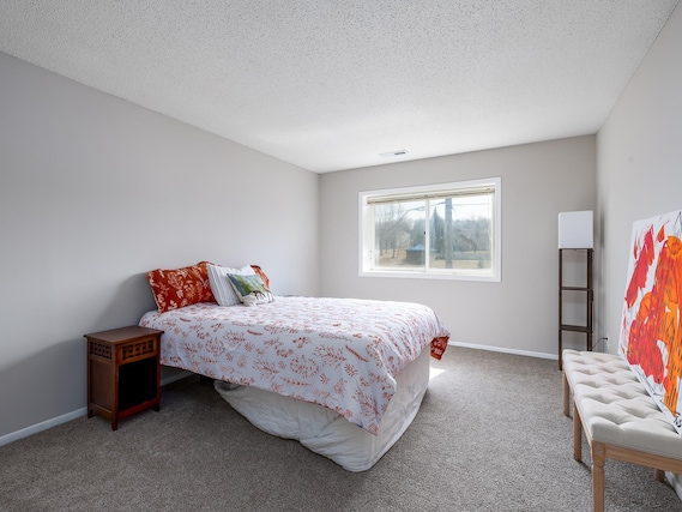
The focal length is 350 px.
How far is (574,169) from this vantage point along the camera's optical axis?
12.8ft

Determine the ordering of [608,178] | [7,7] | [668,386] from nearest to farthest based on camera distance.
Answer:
[668,386], [7,7], [608,178]

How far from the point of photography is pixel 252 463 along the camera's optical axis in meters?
2.02

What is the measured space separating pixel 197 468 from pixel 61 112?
104 inches

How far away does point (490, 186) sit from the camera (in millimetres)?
4396

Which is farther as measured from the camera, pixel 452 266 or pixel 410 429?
pixel 452 266

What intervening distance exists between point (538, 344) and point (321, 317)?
114 inches

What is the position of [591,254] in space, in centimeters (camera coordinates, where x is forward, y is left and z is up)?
(350, -250, 1)

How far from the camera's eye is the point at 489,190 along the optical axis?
442cm

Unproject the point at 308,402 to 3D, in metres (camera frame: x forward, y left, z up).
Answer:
(2.16, 0.20, -0.91)

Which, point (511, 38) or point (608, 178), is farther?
point (608, 178)

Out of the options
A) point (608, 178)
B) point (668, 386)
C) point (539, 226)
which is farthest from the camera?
point (539, 226)

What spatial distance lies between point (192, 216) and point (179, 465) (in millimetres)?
2275

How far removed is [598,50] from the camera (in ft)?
7.39

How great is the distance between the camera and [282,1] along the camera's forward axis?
181 cm

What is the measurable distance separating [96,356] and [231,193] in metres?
2.13

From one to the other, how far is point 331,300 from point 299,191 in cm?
220

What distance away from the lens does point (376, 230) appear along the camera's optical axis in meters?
5.36

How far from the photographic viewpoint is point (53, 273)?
8.10 feet

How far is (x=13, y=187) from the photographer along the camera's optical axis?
2283mm

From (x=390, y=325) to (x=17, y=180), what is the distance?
8.84 ft

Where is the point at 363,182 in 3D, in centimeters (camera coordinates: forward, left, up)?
(522, -34, 110)

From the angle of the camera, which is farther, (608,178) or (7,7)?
(608,178)
